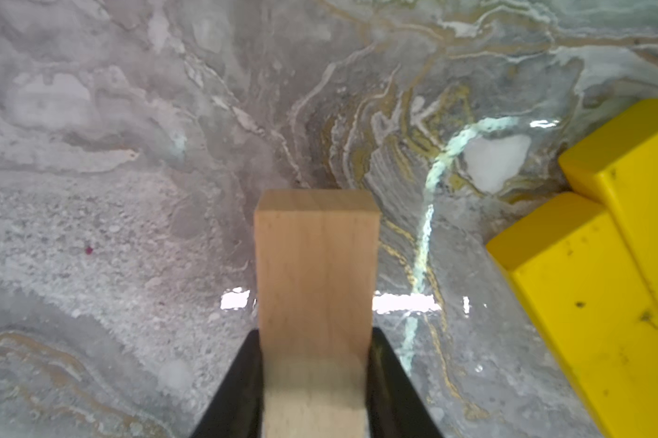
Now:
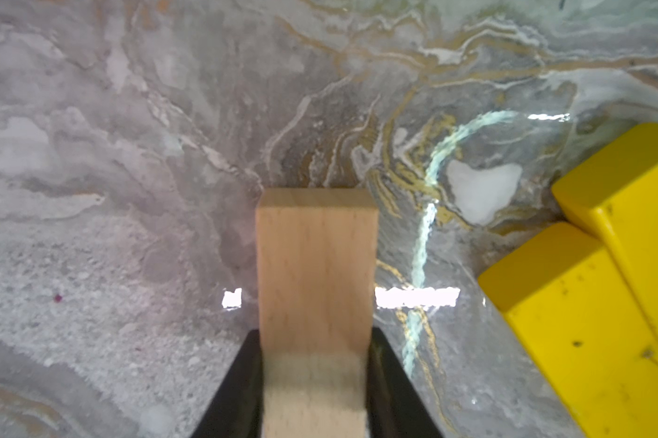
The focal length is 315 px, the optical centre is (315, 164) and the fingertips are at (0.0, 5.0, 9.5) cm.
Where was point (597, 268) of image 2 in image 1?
[600, 230]
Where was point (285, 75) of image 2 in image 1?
[313, 42]
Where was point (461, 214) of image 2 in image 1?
[472, 181]
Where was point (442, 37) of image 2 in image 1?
[460, 11]
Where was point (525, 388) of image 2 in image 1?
[528, 356]
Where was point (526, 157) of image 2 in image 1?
[535, 129]
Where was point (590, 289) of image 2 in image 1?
[593, 251]
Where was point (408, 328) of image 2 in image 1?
[418, 292]
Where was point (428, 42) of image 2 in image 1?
[447, 16]
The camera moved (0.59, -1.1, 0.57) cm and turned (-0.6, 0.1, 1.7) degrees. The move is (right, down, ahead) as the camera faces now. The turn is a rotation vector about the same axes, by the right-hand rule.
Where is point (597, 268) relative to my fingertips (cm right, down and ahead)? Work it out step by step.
Same point in image 1: (600, 230)
Lens distortion: small
With the camera's turn undone = (600, 230) rotated by (0.6, -0.1, -1.7) degrees = (600, 218)
Shift in y = 218 − 268 = -50 px
Pixels from centre = 218 − 164 = 54 px
Depth = (focal length × move down − pixels from centre × move ahead) / shift = (315 × (-1.1) − 54 × 0.57) / (-50) = (-346.5 − 30.78) / (-50) = -377.28 / (-50) = 7.5 cm
Right of the camera ≈ 6.8 cm
Down from the camera ≈ 2.3 cm
Offset = (right, down, depth) − fingertips = (6.8, 2.3, 7.5) − (0.0, 5.0, 9.5) = (6.8, -2.7, -2.0) cm
Would the fingertips close on that exact spot? no
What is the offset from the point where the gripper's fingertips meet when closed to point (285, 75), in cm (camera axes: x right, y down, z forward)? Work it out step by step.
Same point in image 1: (313, 42)
Lens distortion: small
With the camera's turn undone = (313, 42) rotated by (0.6, -0.1, -1.7) degrees = (309, 38)
Shift in y = 38 − 75 = -37 px
Pixels from centre = 38 − 164 = -126 px
Depth = (focal length × move down − pixels from centre × move ahead) / shift = (315 × (-1.1) − (-126) × 0.57) / (-37) = (-346.5 − (-71.82)) / (-37) = -274.68 / (-37) = 7.4 cm
Right of the camera = (x − centre x) × depth / focal length = (285 − 315) × 7.4 / 315 = -0.7 cm
Down from the camera = (y − centre y) × depth / focal length = (75 − 164) × 7.4 / 315 = -2.1 cm
Offset = (right, down, depth) − fingertips = (-0.7, -2.1, 7.4) − (0.0, 5.0, 9.5) = (-0.7, -7.1, -2.1) cm
Would the fingertips close on that exact spot? no
